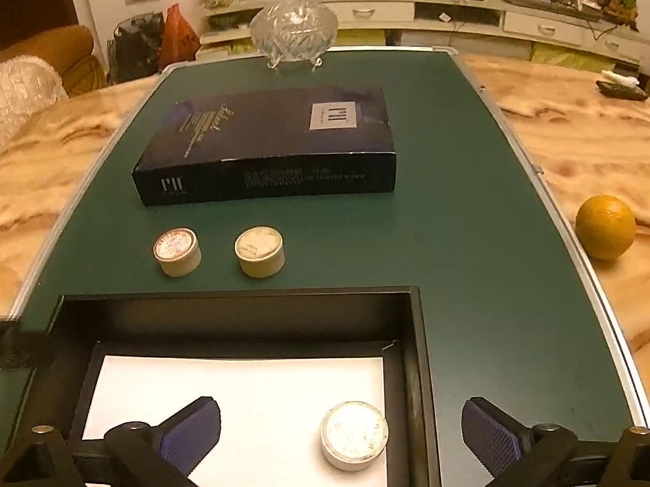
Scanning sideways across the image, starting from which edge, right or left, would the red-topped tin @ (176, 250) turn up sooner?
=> left
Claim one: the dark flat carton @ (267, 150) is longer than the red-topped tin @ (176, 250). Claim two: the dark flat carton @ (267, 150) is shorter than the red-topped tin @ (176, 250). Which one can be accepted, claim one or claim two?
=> claim one
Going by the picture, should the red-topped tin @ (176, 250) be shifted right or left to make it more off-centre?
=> left
